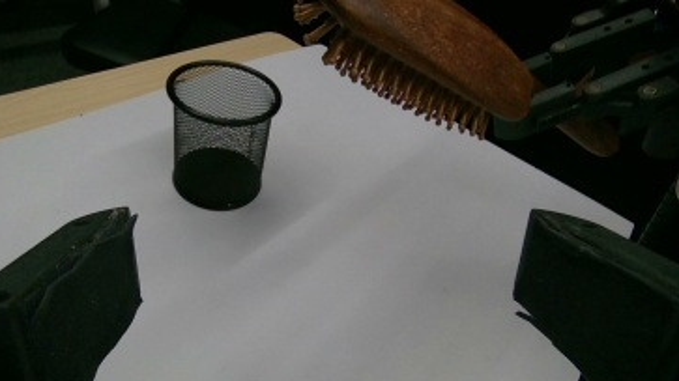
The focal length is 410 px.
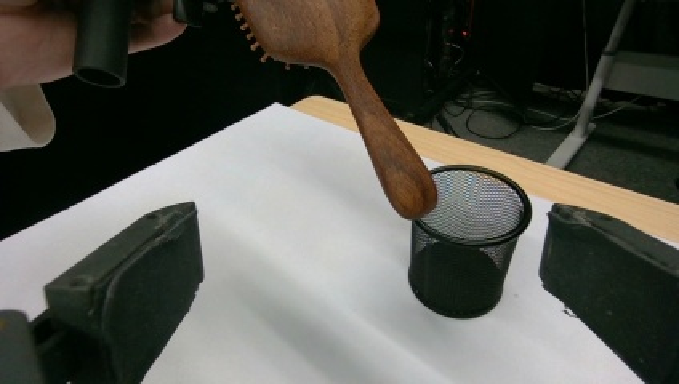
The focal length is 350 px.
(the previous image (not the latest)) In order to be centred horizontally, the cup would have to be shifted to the right.
